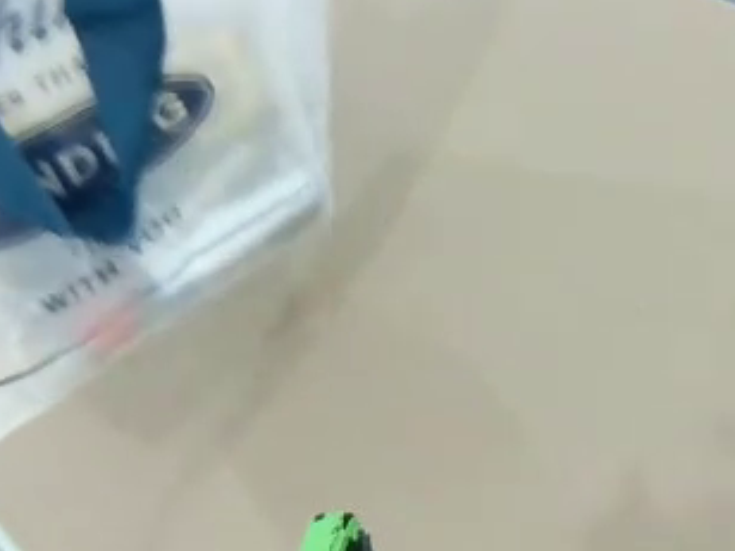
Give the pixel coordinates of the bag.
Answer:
[65,127]

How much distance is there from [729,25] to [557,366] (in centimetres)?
26.4

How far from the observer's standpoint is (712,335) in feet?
1.567

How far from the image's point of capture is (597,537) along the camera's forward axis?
0.466 m

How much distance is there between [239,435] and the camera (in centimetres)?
59.2

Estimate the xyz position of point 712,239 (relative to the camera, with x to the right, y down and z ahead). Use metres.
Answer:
(0.207, -0.023, 0.498)

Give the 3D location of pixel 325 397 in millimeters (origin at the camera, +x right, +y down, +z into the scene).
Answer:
(-29, 80, 573)

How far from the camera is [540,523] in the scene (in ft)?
1.586

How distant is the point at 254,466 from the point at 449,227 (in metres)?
0.208

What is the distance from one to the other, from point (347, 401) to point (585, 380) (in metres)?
0.157

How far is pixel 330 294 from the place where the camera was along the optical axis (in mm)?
598

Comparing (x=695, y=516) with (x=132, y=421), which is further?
(x=132, y=421)

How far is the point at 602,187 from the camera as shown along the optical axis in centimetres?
54.0

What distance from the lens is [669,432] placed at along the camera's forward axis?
470 millimetres

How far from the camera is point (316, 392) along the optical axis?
57.8 centimetres

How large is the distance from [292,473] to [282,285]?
13.4cm
